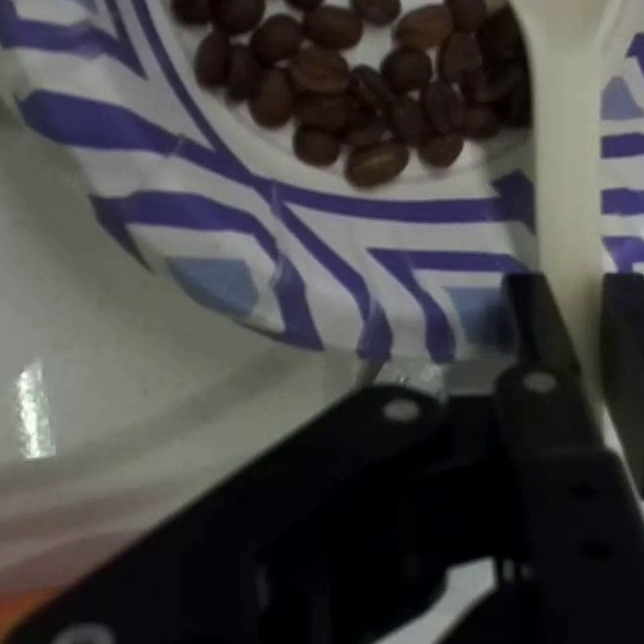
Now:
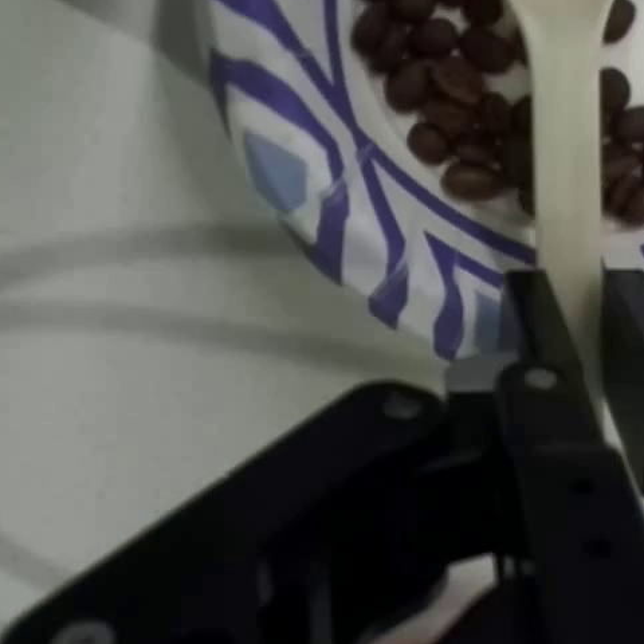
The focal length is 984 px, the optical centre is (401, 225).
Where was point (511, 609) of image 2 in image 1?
on the gripper
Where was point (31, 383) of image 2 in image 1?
out of view
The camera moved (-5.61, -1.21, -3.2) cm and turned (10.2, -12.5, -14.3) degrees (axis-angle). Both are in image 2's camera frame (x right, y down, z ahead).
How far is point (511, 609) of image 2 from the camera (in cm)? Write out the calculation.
Match in image 1: it moves with the camera, so can't triangulate
Depth by eye ≈ 9.0 cm
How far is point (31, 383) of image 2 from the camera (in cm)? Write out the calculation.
Match in image 1: out of view, so can't triangulate
Depth by eye ≈ 20.0 cm
